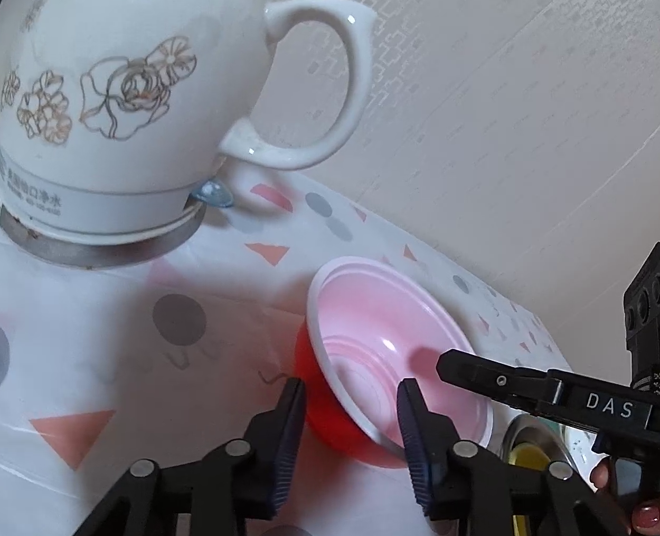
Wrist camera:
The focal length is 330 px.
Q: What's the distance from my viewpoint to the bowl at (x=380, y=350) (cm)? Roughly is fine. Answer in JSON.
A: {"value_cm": 19}
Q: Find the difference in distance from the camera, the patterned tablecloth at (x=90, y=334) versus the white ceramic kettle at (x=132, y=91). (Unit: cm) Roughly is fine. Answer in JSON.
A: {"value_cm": 2}
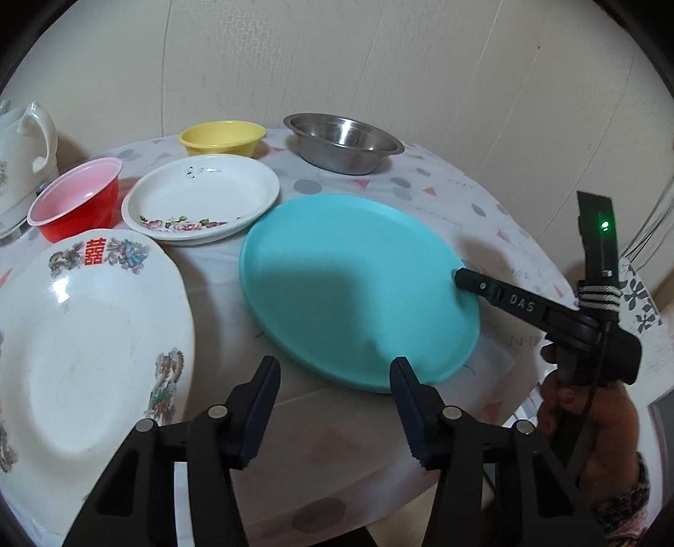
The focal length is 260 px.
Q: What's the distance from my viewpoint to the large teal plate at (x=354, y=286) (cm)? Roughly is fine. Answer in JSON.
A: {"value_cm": 20}
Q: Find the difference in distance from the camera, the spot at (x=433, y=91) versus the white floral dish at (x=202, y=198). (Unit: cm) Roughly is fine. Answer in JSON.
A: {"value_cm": 27}
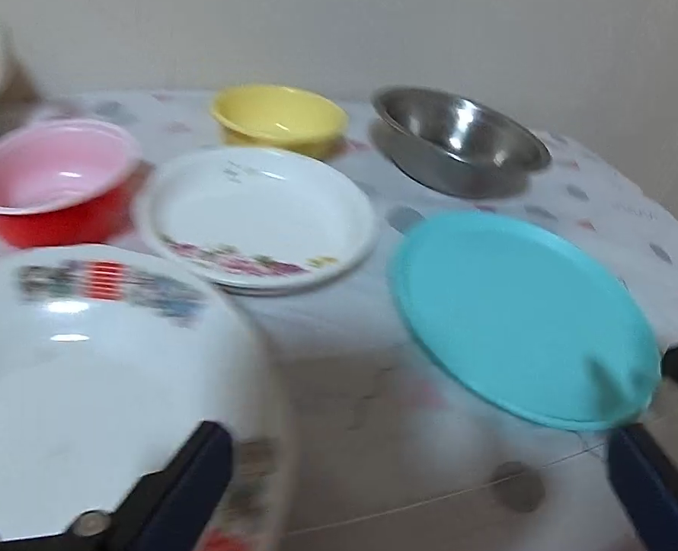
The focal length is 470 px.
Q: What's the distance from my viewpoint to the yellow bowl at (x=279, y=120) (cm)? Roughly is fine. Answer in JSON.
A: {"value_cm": 43}
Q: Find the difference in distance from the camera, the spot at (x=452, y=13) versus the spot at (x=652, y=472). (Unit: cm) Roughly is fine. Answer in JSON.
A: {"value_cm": 44}
